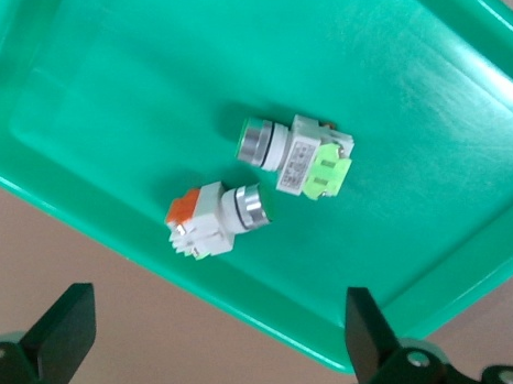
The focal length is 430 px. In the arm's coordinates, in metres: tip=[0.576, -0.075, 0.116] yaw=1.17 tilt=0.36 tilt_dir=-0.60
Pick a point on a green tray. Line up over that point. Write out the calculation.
Green tray: at (56, 14)
Going straight down, the gripper lands at: (245, 165)
Offset right in the picture ≈ -0.106 m
Offset up in the picture ≈ 0.095 m
Picture right, in the arm's axes = (cos(yaw), sin(yaw)) = (cos(1.17), sin(1.17)) = (0.390, 0.921)
Picture up, in the arm's axes = (-sin(yaw), cos(yaw)) = (-0.921, 0.390)
Move = offset right · picture right + offset up · picture up = -0.106 · (0.390, 0.921) + 0.095 · (-0.921, 0.390) = (-0.129, -0.061) m
Target = tip + move = (0.576, -0.075) + (-0.129, -0.061) = (0.447, -0.136) m
Distance to move = √((-0.129)² + (-0.061)²) = 0.143 m
Lined up before the move (within 0.02 m)? 0.143 ≥ 0.02, so no
